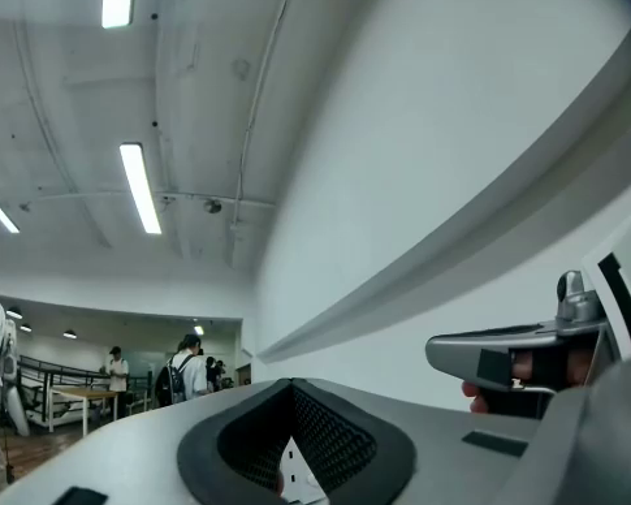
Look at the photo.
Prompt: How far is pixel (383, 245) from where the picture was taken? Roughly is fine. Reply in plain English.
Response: Maybe 0.7 m.

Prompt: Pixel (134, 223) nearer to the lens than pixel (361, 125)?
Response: No.

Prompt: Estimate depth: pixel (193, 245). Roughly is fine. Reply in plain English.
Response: I'd say 2.8 m.

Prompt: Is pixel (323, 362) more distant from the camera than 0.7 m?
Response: Yes.

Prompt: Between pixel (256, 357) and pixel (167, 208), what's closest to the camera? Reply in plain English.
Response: Pixel (167, 208).

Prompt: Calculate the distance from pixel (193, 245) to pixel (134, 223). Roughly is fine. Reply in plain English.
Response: ~1.0 m

